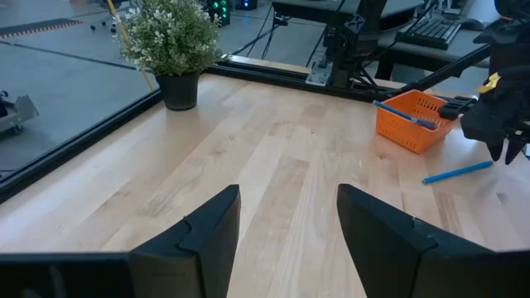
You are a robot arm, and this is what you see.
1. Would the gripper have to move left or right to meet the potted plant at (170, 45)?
Left, I think.
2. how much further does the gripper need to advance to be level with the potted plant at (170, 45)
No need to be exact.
Approx. 37 cm.
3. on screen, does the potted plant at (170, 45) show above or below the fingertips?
The potted plant at (170, 45) appears above the fingertips in the image.
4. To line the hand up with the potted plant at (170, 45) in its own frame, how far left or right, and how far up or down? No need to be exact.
You'd move 17 cm to the left and 7 cm up.
